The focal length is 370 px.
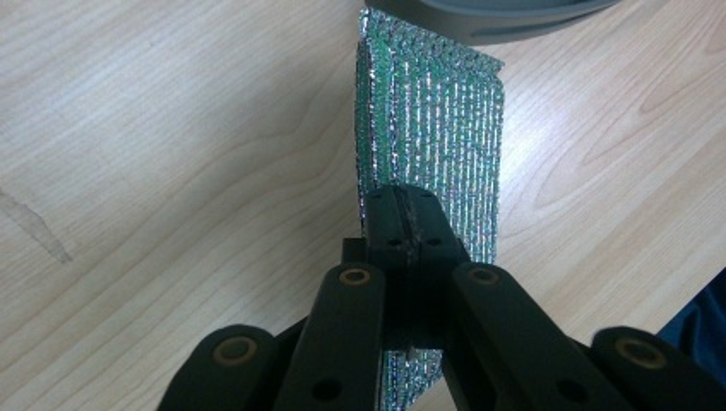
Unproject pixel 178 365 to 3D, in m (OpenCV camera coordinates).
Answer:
(-0.092, 0.080, 0.185)

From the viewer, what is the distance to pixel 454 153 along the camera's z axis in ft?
0.50

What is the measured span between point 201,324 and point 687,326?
1.166 ft

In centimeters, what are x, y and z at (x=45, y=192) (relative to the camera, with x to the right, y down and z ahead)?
(-14.4, -0.6, 16.7)

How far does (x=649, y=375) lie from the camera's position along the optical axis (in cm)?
5.3

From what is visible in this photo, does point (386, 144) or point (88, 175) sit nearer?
point (386, 144)

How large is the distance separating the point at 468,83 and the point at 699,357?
0.31m

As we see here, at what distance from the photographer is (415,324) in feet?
0.28

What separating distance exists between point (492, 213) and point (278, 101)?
11.6cm

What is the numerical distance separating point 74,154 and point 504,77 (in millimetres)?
217

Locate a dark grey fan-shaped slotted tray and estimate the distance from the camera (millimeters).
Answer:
(487,19), 176 millimeters

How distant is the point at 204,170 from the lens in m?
0.18

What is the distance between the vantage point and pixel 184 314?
18.3 cm

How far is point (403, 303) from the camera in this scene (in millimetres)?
84

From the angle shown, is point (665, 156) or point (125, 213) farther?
point (665, 156)

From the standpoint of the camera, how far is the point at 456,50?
0.497 feet

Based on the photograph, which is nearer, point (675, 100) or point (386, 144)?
point (386, 144)

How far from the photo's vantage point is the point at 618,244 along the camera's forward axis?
228mm
